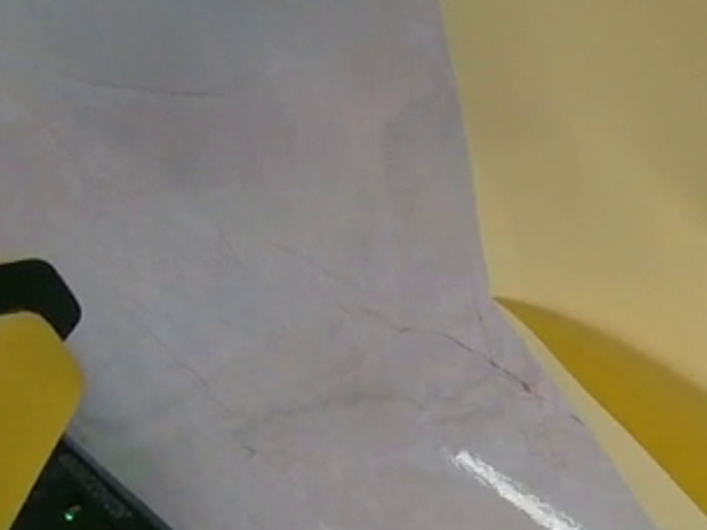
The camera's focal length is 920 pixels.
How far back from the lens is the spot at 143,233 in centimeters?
28.8 cm

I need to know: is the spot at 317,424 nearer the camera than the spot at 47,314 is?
no

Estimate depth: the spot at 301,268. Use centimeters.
23.6 cm

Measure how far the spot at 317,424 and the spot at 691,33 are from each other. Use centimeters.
15.0 cm

